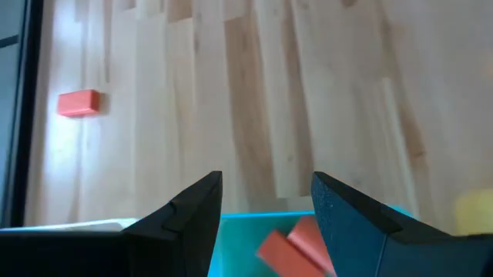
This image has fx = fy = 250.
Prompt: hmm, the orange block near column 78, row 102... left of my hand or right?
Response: Left

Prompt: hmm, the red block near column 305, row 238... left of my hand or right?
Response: Right

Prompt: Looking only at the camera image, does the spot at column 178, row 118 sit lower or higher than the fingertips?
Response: Higher

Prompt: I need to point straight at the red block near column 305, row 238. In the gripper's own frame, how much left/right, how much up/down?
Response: Right: 4 centimeters; down: 11 centimeters

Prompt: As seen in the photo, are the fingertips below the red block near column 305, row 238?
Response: No

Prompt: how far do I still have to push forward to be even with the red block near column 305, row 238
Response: Approximately 9 centimeters

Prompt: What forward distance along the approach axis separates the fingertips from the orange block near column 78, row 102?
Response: Approximately 25 centimeters

